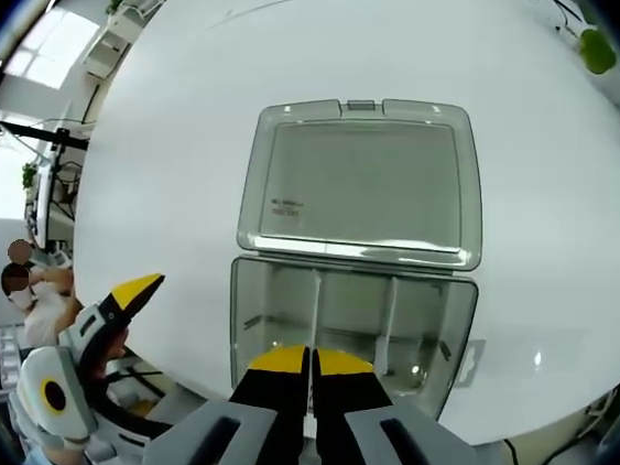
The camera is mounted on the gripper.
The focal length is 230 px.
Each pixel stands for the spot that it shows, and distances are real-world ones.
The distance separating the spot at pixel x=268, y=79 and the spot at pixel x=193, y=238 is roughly 18.7 cm.
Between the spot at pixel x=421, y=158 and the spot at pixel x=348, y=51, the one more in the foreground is the spot at pixel x=421, y=158.
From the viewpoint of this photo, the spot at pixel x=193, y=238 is 22.3 cm away.
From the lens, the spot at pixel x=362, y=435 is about 4.6 cm away.
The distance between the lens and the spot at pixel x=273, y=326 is 18.9 cm.
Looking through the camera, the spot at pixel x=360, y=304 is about 16.9 cm away.
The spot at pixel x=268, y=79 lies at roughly 20.9 cm from the camera.
